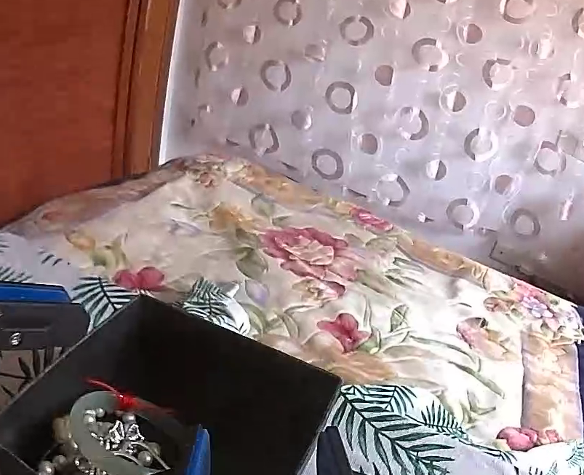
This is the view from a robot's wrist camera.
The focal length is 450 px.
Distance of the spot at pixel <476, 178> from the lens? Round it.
About 1.8 m

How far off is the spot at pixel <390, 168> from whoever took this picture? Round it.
About 2.0 m

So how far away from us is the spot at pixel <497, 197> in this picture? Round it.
About 1.8 m

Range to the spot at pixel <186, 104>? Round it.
About 2.2 m

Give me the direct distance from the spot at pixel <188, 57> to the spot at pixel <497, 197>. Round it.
About 1.6 m

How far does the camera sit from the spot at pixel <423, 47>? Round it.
About 1.7 m

